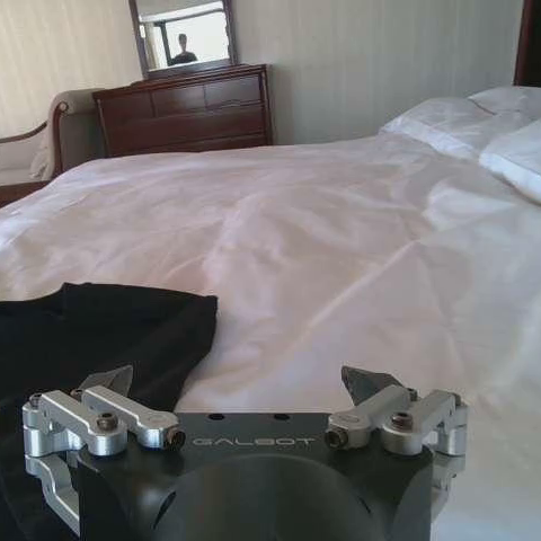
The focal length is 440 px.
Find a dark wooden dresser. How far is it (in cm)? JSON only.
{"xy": [215, 109], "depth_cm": 280.4}
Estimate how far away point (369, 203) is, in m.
0.673
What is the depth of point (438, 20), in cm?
278.5
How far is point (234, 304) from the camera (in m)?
0.473
